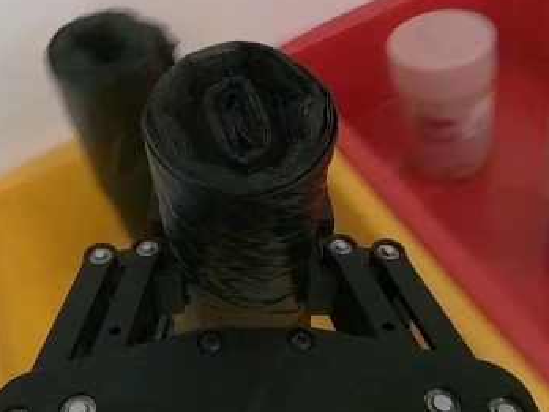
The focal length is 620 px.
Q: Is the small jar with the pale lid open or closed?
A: The jar is closed with its lid on.
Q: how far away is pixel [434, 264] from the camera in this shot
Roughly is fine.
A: The estimated depth of pixel [434, 264] from the camera is 9 inches.
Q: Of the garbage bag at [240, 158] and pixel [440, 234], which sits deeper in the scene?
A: Of the garbage bag at [240, 158] and pixel [440, 234], the more remote from the camera is pixel [440, 234].
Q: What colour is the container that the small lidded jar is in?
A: red
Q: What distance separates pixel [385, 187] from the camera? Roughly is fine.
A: Seen from the camera, pixel [385, 187] lies at a depth of 11 inches.
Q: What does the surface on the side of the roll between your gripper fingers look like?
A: shiny and wrinkled
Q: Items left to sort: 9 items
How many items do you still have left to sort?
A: There are 9 items left to sort.
